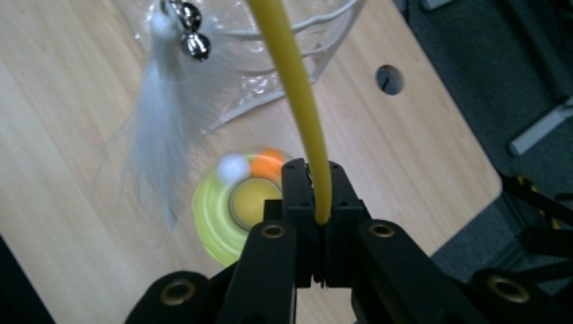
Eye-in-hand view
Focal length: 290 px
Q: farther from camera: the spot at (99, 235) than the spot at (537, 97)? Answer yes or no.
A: no
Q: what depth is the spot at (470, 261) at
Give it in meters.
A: The camera is 1.254 m from the spot at (470, 261).
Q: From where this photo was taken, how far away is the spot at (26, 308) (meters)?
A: Depth: 0.318 m.
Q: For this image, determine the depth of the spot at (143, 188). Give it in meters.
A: It's about 0.342 m away.
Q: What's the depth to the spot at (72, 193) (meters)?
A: The depth is 0.322 m.
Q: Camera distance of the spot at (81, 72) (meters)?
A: I'd estimate 0.342 m.
